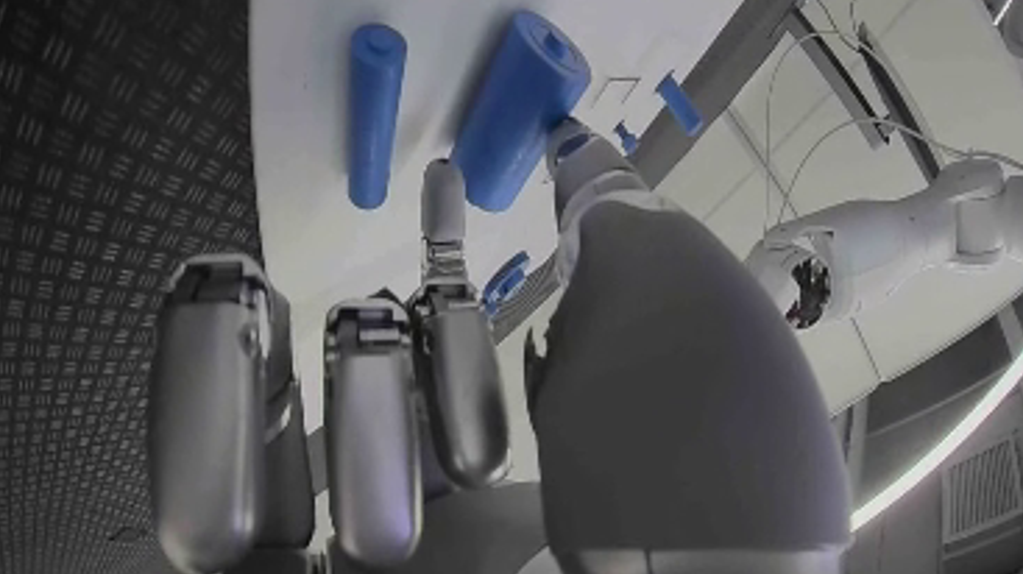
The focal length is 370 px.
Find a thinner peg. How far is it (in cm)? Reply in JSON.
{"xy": [374, 110], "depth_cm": 8.8}
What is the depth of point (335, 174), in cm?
11.5
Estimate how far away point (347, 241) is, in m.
0.147
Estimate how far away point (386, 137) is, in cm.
9.8
